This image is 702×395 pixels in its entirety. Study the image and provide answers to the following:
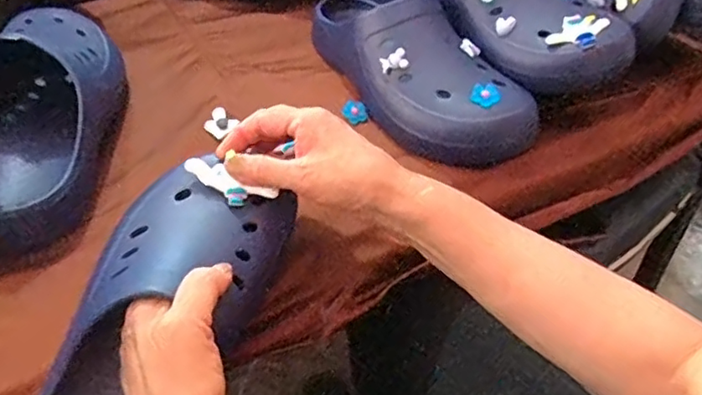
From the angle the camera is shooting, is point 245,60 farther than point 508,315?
Yes

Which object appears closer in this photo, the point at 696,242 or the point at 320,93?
the point at 320,93

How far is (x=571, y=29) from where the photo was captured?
0.551 meters

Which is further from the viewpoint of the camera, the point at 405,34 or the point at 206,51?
the point at 206,51

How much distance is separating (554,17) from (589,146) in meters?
0.141

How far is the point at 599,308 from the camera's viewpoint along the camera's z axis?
36.2cm

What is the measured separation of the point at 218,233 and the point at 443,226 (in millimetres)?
149

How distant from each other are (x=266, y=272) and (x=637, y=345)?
0.231 meters

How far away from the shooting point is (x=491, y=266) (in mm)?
383

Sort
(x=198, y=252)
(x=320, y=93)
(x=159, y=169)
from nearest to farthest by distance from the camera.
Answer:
1. (x=198, y=252)
2. (x=159, y=169)
3. (x=320, y=93)

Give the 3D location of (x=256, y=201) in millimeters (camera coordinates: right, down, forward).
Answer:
(-66, 3, 423)

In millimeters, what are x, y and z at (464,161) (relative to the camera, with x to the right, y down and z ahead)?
(104, -33, 549)

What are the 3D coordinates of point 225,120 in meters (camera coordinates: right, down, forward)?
(-0.120, -0.073, 0.571)

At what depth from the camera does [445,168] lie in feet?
1.804

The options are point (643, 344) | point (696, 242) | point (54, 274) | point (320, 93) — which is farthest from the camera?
point (696, 242)

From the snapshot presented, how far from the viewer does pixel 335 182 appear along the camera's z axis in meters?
0.382

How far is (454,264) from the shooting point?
15.63 inches

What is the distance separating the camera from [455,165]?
1.807 ft

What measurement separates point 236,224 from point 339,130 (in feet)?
0.309

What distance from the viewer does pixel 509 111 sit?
530 mm

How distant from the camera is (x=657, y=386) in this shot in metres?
0.355

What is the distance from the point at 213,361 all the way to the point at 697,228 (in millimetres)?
1326

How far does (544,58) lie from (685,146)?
195mm
